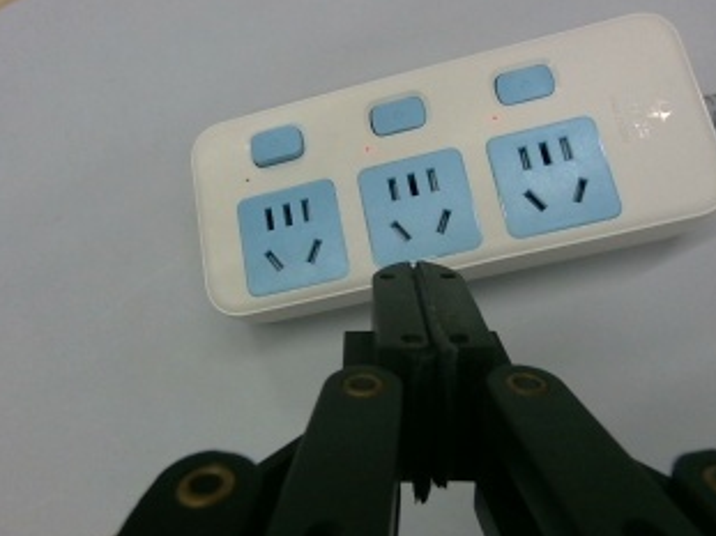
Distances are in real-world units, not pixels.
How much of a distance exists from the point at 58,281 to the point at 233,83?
4.39 inches

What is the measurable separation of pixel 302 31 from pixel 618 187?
0.145 meters

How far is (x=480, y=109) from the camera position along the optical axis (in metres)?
0.160

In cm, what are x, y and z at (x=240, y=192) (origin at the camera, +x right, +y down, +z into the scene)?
(-4.0, -2.6, 17.1)

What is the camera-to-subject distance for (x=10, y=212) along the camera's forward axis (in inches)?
8.84

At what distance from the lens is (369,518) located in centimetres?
4.9

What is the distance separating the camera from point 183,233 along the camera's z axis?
20.6 centimetres

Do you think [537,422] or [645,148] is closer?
[537,422]

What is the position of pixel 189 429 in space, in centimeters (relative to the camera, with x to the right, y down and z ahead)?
(-6.3, 6.0, 18.8)

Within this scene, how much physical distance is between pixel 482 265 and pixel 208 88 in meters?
0.144

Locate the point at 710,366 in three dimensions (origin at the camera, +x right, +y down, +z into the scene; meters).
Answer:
(0.116, 0.032, 0.159)

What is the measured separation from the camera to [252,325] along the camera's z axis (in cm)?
19.2

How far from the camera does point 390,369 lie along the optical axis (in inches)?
3.17

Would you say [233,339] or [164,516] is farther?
[233,339]

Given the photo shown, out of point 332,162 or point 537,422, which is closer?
point 537,422

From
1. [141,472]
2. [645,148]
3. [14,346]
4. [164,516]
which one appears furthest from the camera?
[14,346]

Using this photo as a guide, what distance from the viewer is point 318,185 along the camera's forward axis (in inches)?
6.50

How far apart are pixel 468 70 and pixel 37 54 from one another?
0.207 meters

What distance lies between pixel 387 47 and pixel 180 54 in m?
0.093

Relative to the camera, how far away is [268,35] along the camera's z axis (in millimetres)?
218

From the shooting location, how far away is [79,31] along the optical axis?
0.784 feet

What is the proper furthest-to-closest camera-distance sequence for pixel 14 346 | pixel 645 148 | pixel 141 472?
pixel 14 346, pixel 141 472, pixel 645 148

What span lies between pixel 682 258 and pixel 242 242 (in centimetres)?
15.0
